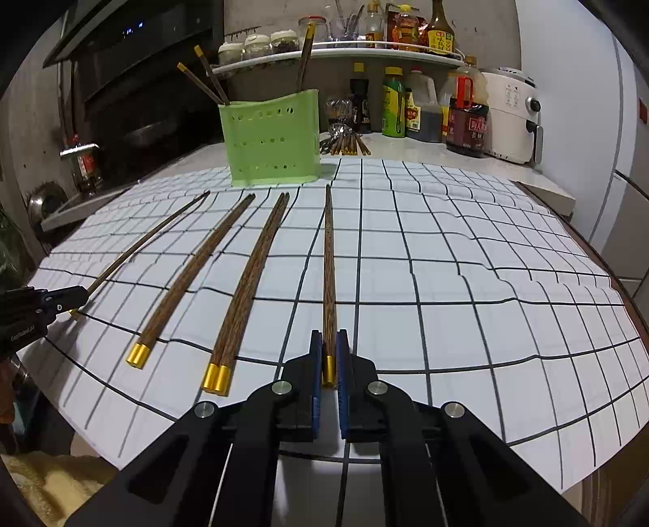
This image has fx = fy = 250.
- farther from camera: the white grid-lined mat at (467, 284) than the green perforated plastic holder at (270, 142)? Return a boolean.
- False
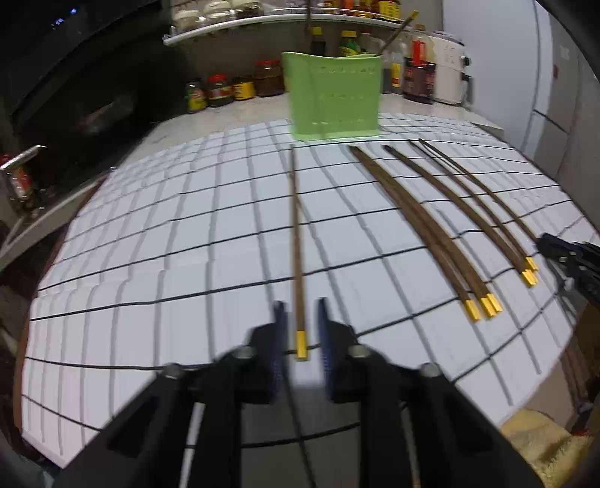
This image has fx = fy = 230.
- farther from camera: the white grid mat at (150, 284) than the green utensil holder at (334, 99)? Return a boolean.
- False
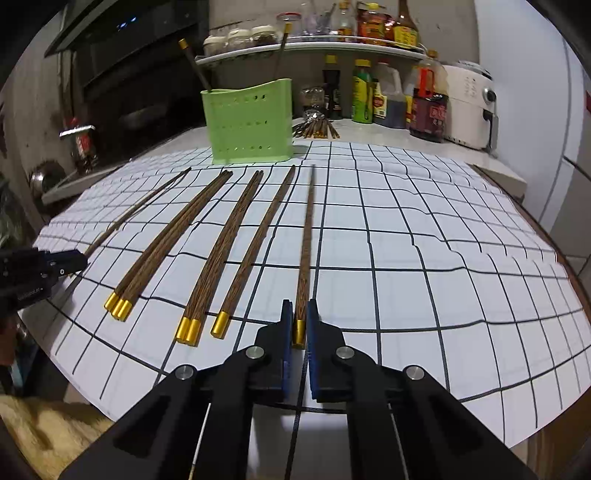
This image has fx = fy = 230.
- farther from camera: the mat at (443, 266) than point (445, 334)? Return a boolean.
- True
